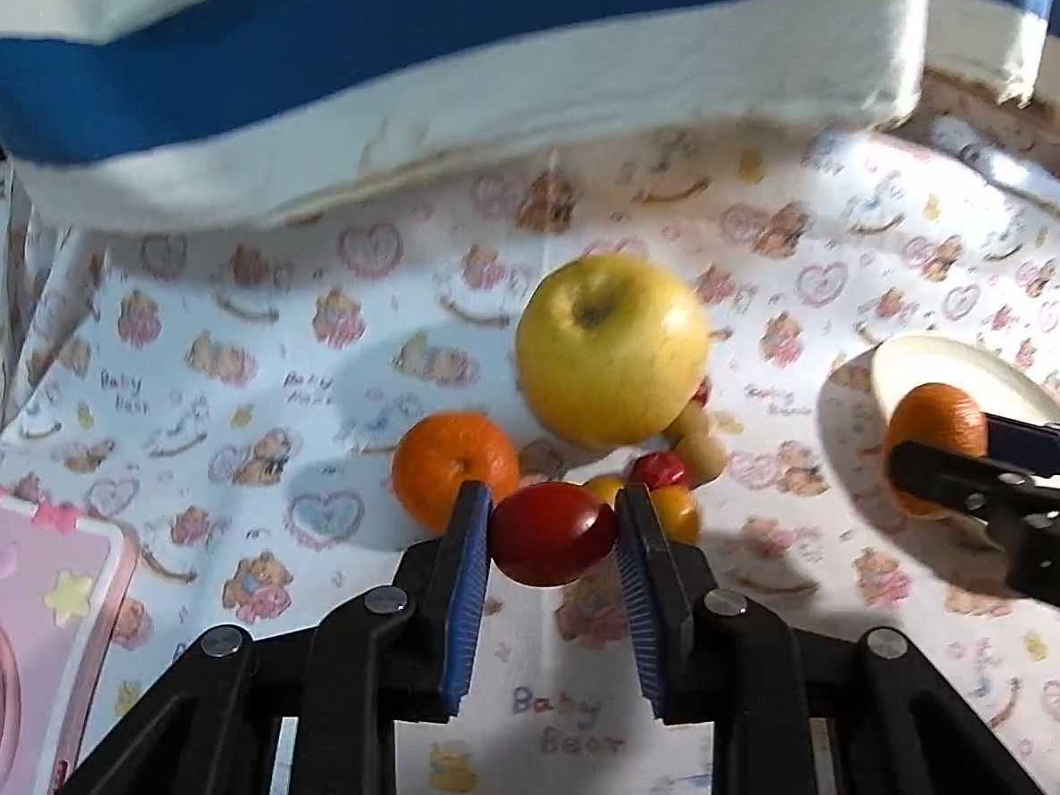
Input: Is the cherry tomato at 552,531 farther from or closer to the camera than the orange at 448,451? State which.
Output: closer
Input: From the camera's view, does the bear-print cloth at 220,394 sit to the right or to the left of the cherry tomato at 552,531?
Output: left
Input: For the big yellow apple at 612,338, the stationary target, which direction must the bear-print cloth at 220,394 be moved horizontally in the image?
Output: right
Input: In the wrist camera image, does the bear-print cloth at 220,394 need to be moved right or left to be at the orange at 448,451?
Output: right
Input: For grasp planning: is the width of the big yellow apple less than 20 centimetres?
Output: yes
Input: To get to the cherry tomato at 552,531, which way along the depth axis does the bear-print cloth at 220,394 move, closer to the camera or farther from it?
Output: closer
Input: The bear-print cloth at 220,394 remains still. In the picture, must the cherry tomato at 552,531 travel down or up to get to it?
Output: up
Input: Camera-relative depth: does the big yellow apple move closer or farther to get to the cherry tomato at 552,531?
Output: closer
